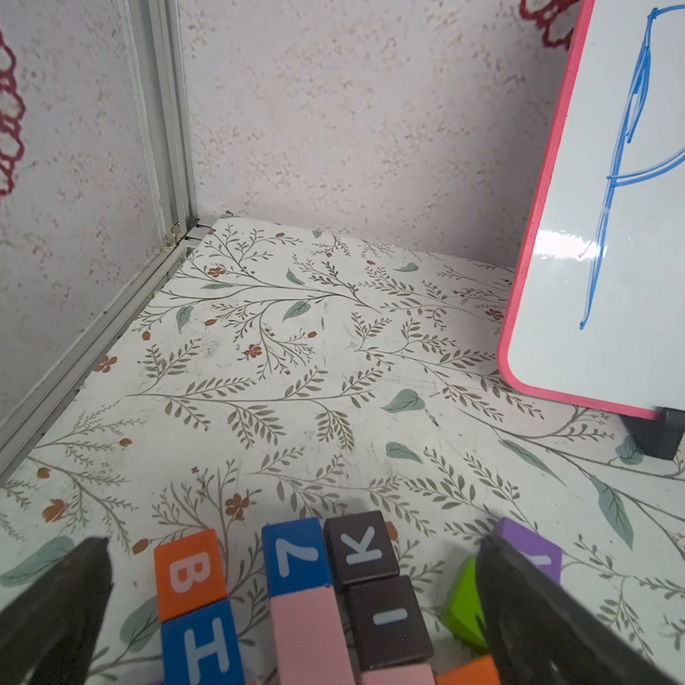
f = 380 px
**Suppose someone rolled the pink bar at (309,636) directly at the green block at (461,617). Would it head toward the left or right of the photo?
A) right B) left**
A) right

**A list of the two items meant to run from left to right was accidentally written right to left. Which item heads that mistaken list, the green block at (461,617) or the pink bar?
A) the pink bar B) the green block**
B) the green block

